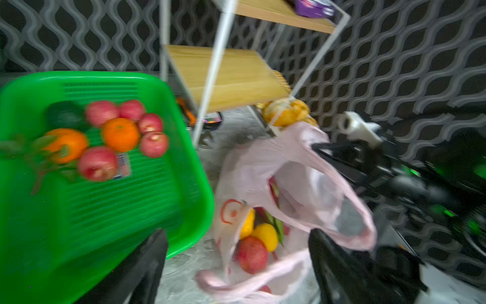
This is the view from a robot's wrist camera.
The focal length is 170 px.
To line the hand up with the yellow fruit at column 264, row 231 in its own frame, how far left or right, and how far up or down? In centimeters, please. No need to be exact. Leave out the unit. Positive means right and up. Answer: [6, -23]
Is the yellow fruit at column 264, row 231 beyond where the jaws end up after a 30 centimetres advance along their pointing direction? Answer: No
